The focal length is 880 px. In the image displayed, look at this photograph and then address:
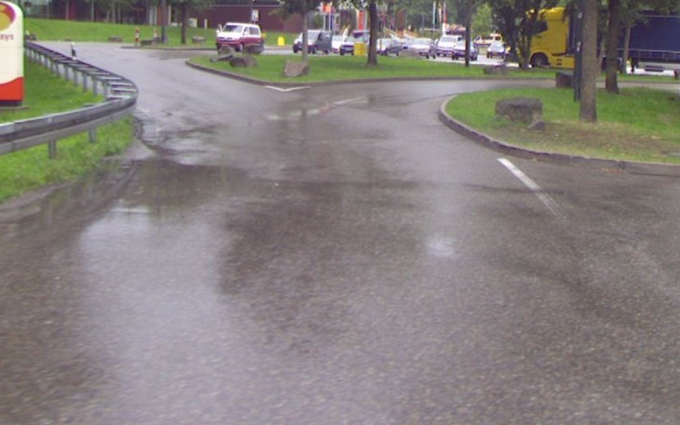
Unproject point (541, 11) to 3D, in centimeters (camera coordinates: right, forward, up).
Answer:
(1284, 5506, 1226)

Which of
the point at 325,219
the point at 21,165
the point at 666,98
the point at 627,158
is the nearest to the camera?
the point at 325,219

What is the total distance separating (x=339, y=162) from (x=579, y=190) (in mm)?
3578

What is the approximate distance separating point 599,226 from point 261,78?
2241 centimetres

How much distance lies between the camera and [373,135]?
1572 cm

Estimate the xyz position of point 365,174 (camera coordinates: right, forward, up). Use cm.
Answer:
(34, 1151, 49)

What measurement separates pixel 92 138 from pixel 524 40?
135ft

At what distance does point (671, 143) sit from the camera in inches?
597

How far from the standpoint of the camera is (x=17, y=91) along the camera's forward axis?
24.4 m

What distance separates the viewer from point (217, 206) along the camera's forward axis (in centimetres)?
894

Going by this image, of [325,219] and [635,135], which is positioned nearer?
[325,219]

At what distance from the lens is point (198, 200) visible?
9.24 meters

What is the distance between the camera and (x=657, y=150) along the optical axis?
14172 mm

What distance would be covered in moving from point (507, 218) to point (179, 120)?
10243 mm

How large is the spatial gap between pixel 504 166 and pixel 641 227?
417cm

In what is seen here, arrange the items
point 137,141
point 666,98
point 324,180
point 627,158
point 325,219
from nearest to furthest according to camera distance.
point 325,219, point 324,180, point 627,158, point 137,141, point 666,98

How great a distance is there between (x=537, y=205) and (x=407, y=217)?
169 cm

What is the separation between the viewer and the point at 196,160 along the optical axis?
12.3m

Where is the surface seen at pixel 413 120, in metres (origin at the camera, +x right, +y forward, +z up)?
(1.55, 18.57, 1.88)

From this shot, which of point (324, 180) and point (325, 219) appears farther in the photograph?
point (324, 180)

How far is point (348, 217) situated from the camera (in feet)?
28.3

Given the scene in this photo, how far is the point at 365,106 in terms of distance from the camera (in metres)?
21.8
